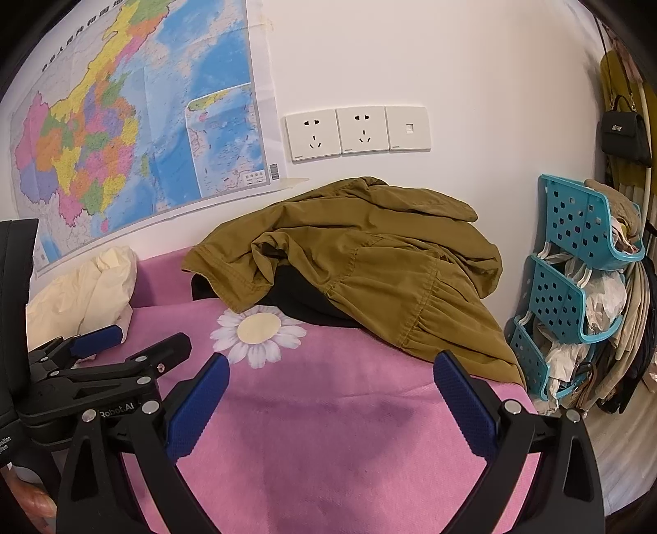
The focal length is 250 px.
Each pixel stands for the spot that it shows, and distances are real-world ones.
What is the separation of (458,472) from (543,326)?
2.065ft

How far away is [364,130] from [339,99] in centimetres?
7.4

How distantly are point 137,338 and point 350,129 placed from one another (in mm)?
495

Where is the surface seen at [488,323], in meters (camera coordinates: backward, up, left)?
(-0.234, -0.046, -0.173)

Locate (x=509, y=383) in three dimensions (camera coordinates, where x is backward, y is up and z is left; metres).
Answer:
(-0.183, -0.098, -0.173)

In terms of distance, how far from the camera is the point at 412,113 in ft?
1.265

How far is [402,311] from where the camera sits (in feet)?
0.855

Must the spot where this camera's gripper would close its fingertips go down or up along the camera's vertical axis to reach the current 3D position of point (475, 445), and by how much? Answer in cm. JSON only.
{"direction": "down", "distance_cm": 2.0}

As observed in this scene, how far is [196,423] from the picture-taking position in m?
0.069

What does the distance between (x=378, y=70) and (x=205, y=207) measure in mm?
417

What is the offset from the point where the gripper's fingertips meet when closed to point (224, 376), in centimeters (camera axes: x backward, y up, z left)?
(3.0, -0.5, 4.7)

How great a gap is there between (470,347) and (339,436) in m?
0.151

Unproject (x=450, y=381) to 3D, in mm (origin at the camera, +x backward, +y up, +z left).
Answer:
(-93, -43, -52)

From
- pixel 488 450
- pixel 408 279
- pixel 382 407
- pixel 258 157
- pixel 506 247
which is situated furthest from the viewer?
pixel 506 247

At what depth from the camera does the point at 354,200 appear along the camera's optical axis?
1.181 feet

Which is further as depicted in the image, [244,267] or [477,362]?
[244,267]

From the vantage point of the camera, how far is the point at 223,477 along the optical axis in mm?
149

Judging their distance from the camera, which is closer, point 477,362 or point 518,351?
point 477,362

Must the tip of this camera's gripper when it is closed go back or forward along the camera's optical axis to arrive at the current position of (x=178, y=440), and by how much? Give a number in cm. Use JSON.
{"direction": "back", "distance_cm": 7.4}

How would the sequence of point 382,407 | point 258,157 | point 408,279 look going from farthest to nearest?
point 258,157, point 408,279, point 382,407

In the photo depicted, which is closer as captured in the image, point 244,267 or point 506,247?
point 244,267

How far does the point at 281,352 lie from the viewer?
0.273m

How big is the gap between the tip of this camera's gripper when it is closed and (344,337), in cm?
15.4

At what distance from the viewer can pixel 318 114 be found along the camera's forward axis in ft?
1.225

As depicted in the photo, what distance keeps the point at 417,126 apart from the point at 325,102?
7.08 inches

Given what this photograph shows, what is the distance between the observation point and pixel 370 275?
0.295 meters

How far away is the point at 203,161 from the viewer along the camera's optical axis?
385mm
